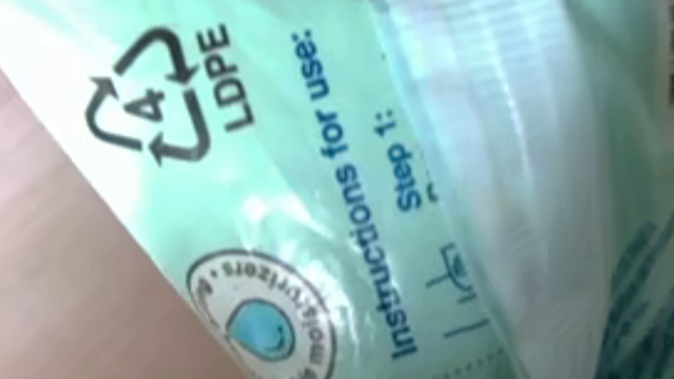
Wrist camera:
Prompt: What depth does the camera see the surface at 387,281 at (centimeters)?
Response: About 6.3 centimeters.

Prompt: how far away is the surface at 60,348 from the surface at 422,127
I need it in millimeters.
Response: About 66 millimeters.

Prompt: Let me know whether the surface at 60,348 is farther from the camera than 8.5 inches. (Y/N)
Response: N.

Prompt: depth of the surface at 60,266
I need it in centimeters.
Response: About 10.4 centimeters.

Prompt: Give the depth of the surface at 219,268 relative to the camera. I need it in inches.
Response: About 2.5 inches.

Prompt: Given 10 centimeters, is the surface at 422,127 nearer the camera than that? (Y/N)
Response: Y.

